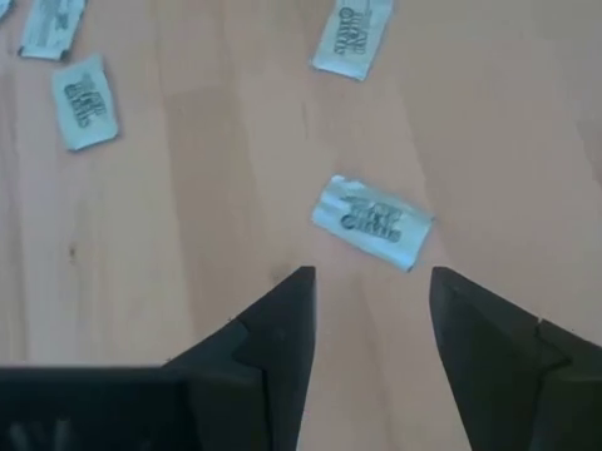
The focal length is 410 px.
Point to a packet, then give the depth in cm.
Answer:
(368, 219), 22.4 cm

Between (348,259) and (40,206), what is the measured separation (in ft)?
0.591

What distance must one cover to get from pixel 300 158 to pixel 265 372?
0.602 feet

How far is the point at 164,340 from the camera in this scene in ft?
0.724

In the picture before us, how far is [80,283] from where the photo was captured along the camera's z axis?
0.232 meters

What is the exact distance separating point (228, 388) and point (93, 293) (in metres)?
0.208

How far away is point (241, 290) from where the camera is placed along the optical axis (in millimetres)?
225

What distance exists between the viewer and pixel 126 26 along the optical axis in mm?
269

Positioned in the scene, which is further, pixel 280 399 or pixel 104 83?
pixel 104 83

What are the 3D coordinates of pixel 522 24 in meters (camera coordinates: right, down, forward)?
(0.135, -0.123, 0.238)

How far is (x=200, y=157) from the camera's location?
0.244 m

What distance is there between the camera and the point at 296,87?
0.246m

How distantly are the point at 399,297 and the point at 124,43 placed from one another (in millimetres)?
232

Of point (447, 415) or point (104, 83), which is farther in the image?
point (104, 83)

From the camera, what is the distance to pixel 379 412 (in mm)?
204

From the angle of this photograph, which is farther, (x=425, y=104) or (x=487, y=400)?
(x=425, y=104)

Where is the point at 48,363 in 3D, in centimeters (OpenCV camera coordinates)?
(-13.3, 7.3, 22.3)

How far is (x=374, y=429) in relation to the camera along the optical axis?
20.3cm
